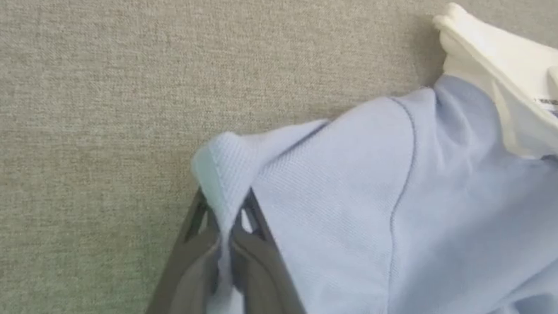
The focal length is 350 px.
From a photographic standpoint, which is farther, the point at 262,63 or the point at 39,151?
the point at 262,63

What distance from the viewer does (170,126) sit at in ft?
0.441

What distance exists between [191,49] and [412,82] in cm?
12.4

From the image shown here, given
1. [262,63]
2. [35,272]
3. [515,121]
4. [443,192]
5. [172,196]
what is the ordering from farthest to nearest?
[515,121] → [443,192] → [262,63] → [172,196] → [35,272]

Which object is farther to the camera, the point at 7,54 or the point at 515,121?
the point at 515,121

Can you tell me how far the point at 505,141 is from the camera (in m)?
0.218

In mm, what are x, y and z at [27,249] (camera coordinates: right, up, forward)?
(-83, -31, 102)

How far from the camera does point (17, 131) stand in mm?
107

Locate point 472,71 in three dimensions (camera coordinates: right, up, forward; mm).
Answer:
(105, 47, 216)

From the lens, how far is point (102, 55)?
0.127 m

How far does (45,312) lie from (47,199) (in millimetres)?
38

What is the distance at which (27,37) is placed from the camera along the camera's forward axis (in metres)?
0.115

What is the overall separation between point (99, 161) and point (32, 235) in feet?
0.110

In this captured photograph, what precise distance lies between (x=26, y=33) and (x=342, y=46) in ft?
0.474

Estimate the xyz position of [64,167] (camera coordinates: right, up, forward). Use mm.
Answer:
(-75, -3, 112)

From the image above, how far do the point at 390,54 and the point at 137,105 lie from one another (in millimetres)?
139

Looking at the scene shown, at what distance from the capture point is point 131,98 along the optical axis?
0.423 ft

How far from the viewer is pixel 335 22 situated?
190 millimetres

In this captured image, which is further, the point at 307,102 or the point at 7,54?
the point at 307,102

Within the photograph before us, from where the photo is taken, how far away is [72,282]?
0.106m

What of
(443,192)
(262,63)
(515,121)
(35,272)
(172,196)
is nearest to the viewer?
(35,272)

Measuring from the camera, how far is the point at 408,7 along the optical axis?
22.1cm

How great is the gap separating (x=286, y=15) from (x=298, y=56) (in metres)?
0.021
